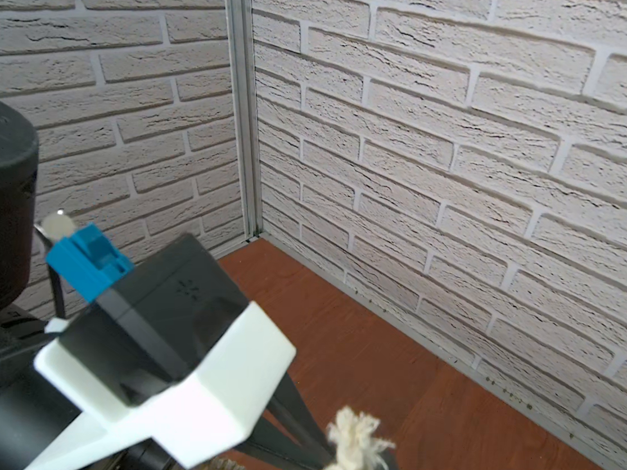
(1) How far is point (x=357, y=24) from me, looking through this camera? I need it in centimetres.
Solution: 59.9 centimetres.
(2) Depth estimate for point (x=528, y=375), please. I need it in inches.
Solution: 22.6 inches.
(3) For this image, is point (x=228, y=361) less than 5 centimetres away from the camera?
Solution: No.
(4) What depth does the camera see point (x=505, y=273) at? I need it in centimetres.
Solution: 54.7 centimetres.
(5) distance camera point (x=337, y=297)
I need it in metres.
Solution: 0.788 metres.
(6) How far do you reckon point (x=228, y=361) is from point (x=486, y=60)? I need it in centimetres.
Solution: 50.6 centimetres.
